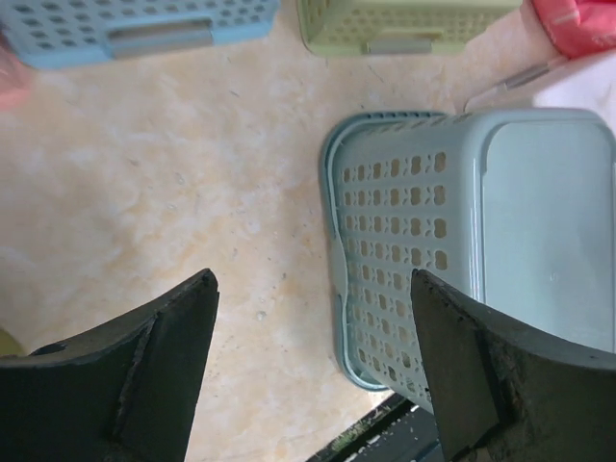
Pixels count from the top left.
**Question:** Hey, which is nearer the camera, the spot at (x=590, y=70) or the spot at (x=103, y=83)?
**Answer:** The spot at (x=103, y=83).

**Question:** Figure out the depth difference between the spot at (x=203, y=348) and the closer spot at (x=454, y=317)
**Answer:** Roughly 3.0 cm.

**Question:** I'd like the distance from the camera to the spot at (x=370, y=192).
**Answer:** Roughly 32.7 cm.

